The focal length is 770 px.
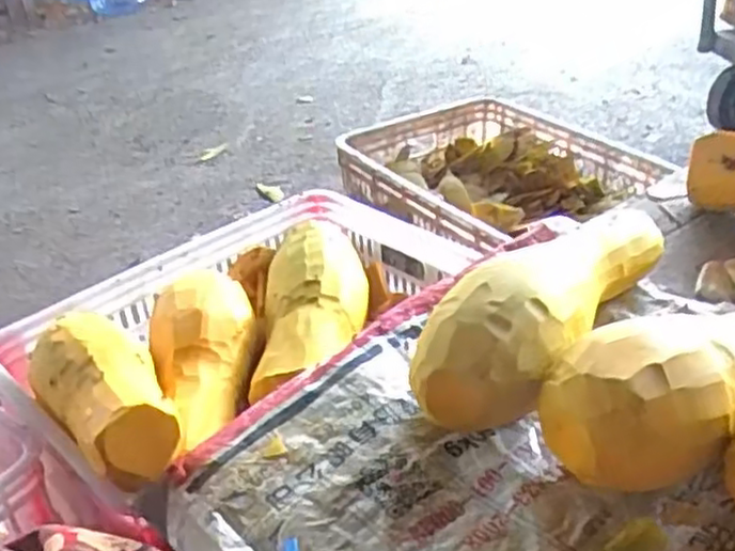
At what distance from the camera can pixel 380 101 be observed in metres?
1.905

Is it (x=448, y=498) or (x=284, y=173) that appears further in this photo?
(x=284, y=173)

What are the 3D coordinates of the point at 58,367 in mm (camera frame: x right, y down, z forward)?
(-292, 87, 729)

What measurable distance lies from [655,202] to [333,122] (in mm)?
1062

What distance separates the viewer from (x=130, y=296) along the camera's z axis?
92.1 cm

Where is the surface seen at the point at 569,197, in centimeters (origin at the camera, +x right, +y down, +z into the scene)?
(30.8, -11.9, 117.2)

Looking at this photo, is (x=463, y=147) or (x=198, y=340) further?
(x=463, y=147)

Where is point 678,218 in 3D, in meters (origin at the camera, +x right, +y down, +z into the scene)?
(0.367, -0.067, 0.907)

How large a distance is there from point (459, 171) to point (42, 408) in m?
0.699

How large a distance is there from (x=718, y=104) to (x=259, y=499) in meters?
1.647

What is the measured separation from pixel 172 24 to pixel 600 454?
2.188 meters

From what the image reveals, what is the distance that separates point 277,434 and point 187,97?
1.564m

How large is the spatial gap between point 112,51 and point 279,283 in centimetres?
180.8

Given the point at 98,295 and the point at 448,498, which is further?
the point at 98,295

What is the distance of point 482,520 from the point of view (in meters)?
0.540

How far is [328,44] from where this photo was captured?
7.391 ft

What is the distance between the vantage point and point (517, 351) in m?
0.561

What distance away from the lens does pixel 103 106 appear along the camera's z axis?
6.746ft

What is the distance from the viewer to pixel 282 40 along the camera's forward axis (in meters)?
2.104

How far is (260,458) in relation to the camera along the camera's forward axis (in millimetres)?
604

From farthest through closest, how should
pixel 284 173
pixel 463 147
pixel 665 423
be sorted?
pixel 284 173, pixel 463 147, pixel 665 423

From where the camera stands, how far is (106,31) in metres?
2.475

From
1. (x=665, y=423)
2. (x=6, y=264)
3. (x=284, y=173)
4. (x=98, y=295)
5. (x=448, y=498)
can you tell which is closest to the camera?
(x=665, y=423)
